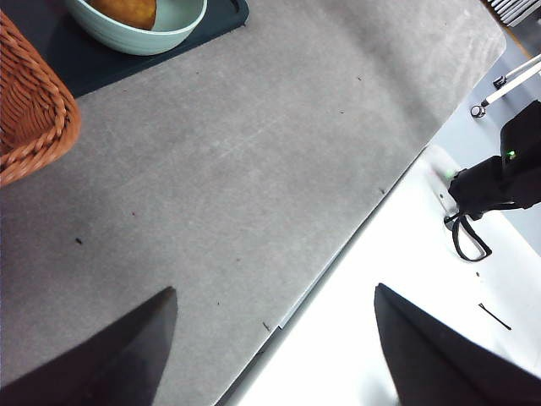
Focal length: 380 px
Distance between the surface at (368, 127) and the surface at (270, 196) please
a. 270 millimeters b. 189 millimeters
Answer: b
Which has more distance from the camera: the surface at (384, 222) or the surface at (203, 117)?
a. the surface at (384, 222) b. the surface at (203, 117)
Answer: a
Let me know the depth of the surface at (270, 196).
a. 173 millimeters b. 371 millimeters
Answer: b
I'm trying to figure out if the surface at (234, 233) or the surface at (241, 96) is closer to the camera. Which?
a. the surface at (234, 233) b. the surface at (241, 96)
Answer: a
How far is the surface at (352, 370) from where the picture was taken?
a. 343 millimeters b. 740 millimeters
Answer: a
